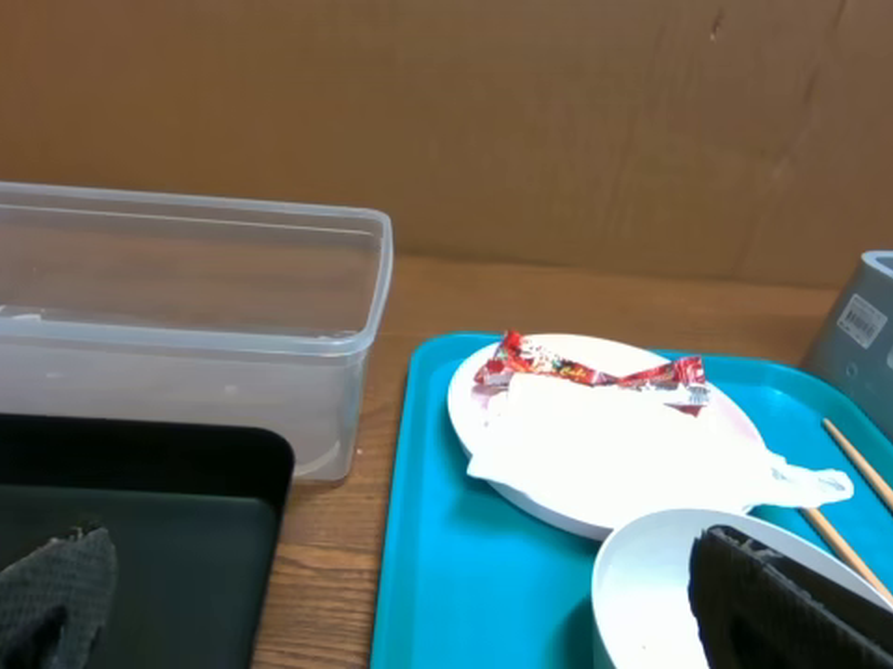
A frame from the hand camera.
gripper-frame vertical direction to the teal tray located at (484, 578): down
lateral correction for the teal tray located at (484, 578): right
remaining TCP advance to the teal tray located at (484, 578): 14 centimetres
